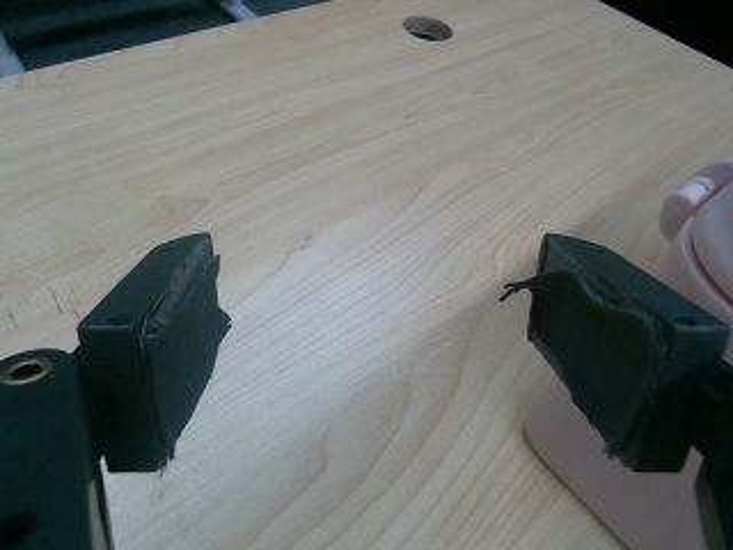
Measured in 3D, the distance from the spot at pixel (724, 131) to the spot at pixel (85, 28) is 169.8 centimetres.
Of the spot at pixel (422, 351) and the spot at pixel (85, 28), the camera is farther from the spot at pixel (85, 28).
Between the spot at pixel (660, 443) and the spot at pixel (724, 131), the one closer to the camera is the spot at pixel (660, 443).
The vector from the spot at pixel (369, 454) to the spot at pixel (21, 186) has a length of 25.0 centimetres.
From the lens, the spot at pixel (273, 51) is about 41.2 centimetres away.
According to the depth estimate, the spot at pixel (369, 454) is 22.2 centimetres from the camera.
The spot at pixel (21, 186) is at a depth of 28.0 centimetres.
